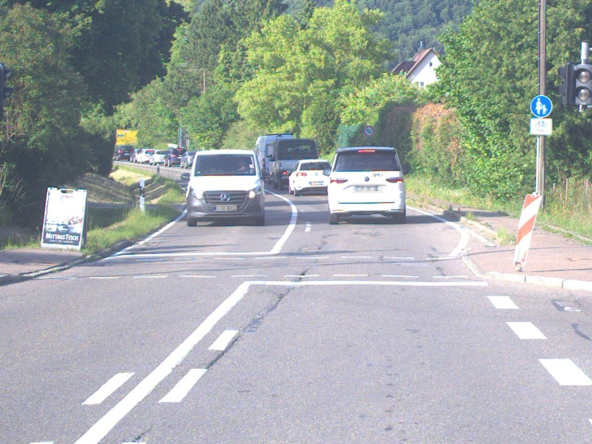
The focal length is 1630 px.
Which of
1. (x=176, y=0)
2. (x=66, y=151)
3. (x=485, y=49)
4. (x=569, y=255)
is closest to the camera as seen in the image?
(x=569, y=255)

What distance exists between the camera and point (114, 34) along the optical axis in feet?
211

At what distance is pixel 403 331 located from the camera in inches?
586

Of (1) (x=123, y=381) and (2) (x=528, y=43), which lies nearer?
(1) (x=123, y=381)

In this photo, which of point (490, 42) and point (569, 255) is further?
point (490, 42)

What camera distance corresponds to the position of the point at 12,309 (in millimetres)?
17536

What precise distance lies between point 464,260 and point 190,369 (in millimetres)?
13468

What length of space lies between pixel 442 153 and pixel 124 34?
44.6 ft

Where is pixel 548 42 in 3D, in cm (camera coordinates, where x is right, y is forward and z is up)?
(719, 4606, 506)

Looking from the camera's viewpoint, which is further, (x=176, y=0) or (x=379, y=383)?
(x=176, y=0)

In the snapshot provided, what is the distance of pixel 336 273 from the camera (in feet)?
73.8

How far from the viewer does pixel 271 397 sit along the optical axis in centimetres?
1077

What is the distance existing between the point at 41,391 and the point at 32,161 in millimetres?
31268

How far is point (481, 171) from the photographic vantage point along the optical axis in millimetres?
51965

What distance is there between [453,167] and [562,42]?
1954 cm

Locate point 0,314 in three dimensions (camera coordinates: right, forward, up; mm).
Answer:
(-3046, 16859, -943)

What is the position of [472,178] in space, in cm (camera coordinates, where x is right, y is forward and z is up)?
(663, 6074, 162)

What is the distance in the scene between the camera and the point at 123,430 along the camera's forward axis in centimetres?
946

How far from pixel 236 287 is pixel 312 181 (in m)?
45.3

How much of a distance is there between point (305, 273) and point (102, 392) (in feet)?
37.8

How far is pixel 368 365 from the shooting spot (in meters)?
12.4

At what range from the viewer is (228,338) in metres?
14.4

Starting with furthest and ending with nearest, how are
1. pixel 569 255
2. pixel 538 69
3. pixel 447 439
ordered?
pixel 538 69 > pixel 569 255 > pixel 447 439
